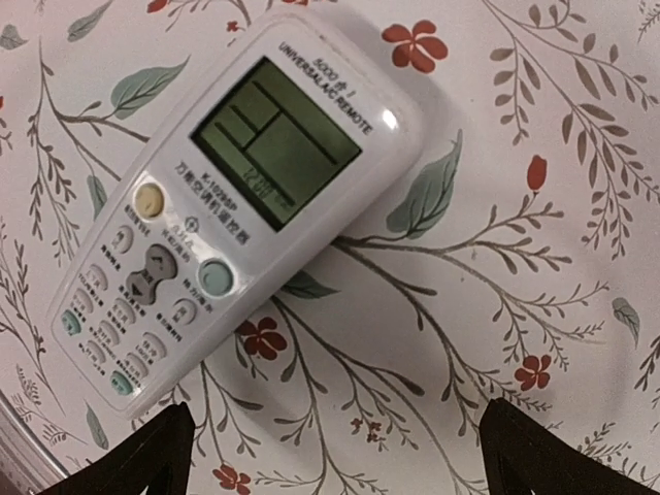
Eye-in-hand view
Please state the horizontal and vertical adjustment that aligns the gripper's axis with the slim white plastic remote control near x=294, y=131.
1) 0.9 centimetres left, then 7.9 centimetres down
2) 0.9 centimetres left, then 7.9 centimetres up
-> 2
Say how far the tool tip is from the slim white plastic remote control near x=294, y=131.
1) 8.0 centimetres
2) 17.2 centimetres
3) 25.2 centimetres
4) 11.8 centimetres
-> 1
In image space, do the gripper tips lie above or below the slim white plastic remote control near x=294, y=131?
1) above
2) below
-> 2
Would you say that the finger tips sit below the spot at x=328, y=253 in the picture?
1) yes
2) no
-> 1
